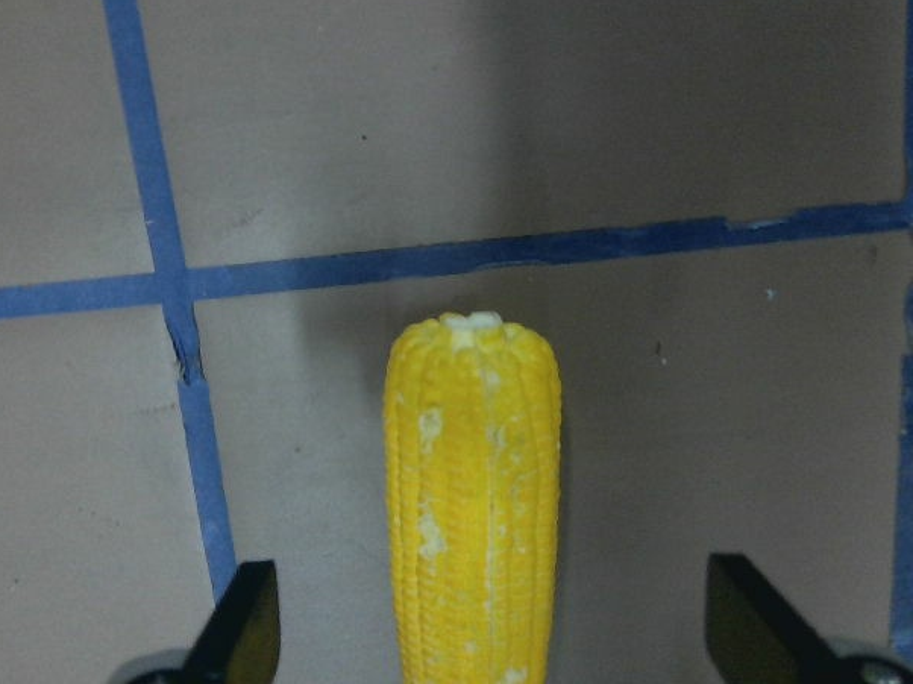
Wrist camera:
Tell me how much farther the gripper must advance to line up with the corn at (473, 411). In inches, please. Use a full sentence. Looking down the gripper's axis, the fingertips are behind the corn at (473, 411) by 1 inch.
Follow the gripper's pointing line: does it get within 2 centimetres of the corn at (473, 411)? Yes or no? No.
